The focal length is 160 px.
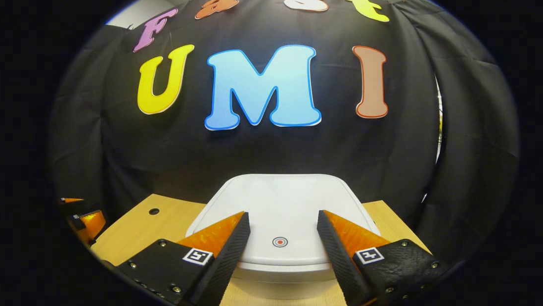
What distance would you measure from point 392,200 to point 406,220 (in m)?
0.195

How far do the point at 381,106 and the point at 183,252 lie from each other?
0.619 metres

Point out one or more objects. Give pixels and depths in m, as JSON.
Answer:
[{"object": "closed lid", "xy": [282, 214], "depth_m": 0.176}, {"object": "bin", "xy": [282, 259], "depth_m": 0.108}]

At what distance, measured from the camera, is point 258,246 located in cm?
12.4

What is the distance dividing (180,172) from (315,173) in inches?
19.82

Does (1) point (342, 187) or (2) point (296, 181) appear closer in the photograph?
(1) point (342, 187)

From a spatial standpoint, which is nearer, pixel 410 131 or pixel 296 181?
pixel 296 181

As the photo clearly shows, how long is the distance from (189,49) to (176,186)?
61.8 cm

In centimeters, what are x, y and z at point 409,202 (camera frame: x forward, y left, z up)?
(48.6, -62.4, -26.2)

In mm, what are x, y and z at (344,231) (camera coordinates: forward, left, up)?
(99, -55, -69)

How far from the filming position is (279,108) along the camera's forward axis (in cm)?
42.4

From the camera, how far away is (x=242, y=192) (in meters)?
0.229

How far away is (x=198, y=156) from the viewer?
1.687 ft

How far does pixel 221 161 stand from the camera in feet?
1.675

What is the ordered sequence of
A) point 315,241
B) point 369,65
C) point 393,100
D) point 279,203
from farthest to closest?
point 393,100, point 369,65, point 279,203, point 315,241

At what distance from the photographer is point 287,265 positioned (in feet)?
0.341

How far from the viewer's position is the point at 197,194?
1.897ft

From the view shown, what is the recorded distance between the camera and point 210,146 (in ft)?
1.632
